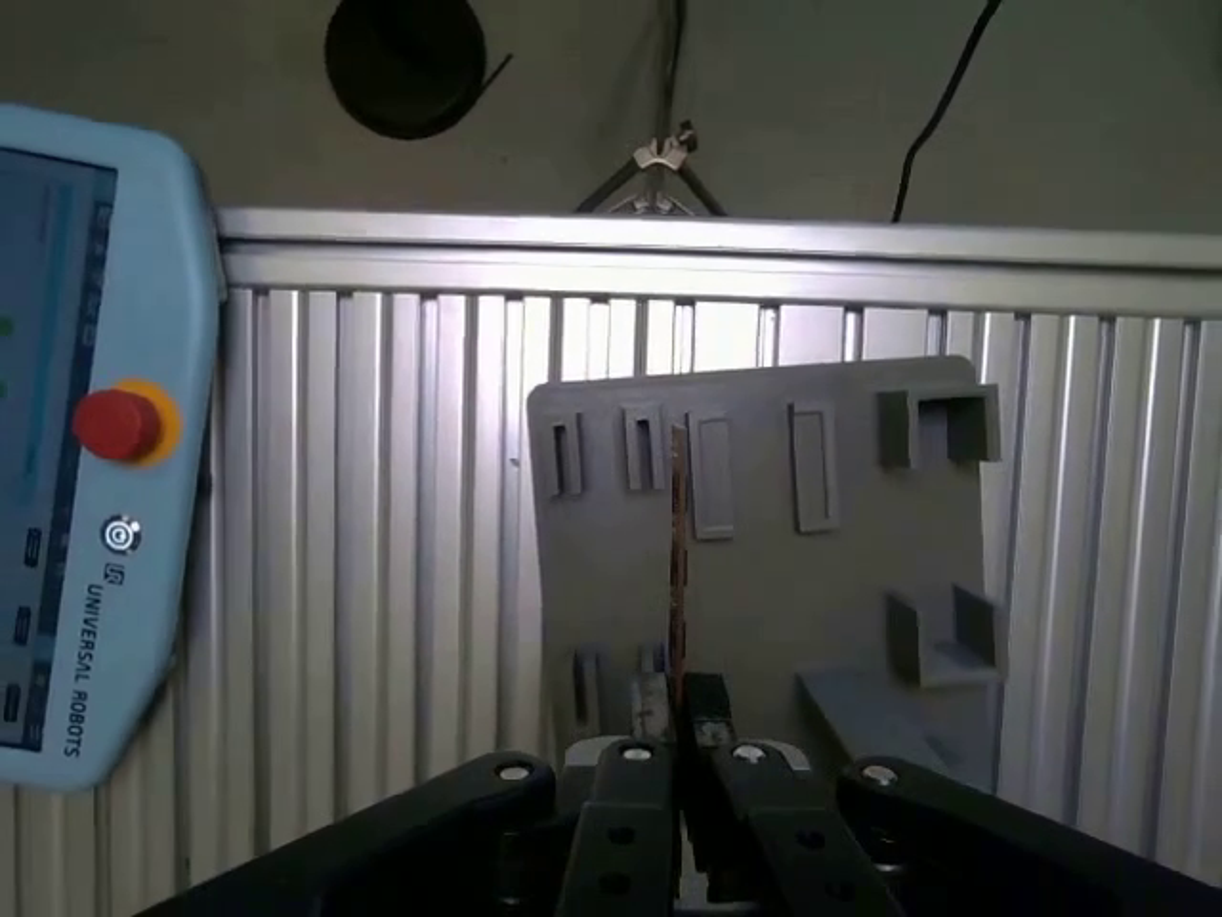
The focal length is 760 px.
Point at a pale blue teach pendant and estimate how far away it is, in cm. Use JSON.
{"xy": [77, 476], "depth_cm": 32.8}
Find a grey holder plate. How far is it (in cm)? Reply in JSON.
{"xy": [802, 595], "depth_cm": 35.1}
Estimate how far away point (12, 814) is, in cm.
36.8
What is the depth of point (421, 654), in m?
0.363
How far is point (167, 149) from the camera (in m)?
0.317
